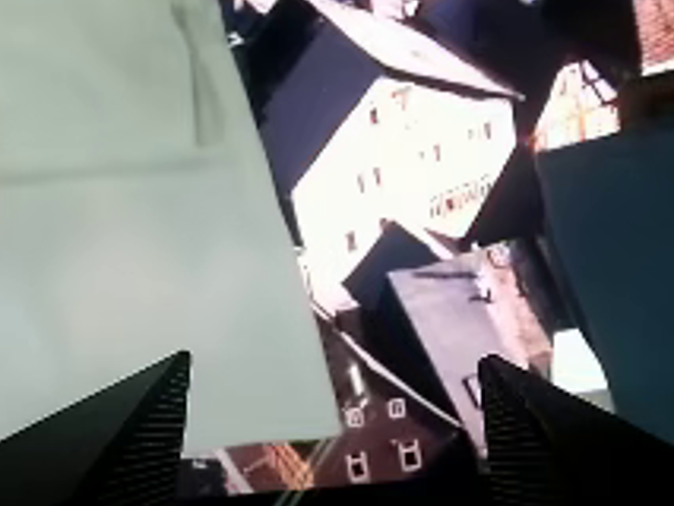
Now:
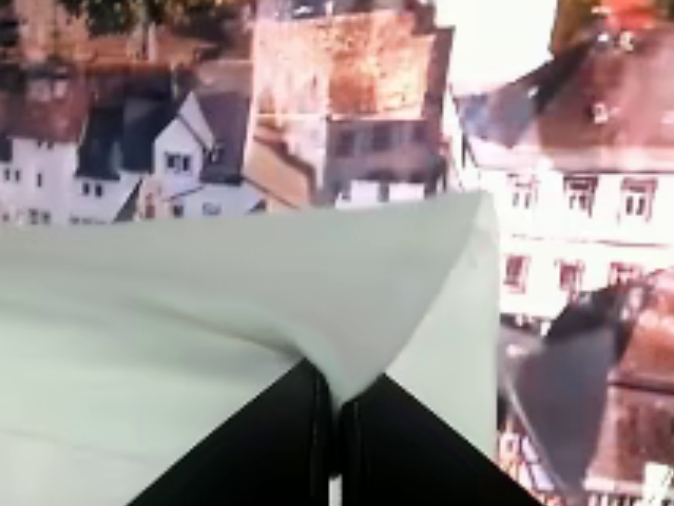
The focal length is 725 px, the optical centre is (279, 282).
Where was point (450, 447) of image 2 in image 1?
on the gripper
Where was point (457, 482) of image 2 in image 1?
on the gripper
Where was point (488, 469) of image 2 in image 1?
on the gripper
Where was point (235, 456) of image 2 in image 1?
on the gripper
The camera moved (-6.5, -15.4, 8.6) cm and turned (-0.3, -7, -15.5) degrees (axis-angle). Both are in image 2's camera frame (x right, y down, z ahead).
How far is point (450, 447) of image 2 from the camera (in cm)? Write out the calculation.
Match in image 1: it moves with the camera, so can't triangulate
Depth by eye ≈ 12.1 cm
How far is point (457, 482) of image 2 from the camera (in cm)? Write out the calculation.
Match in image 1: it moves with the camera, so can't triangulate
Depth by eye ≈ 10.9 cm
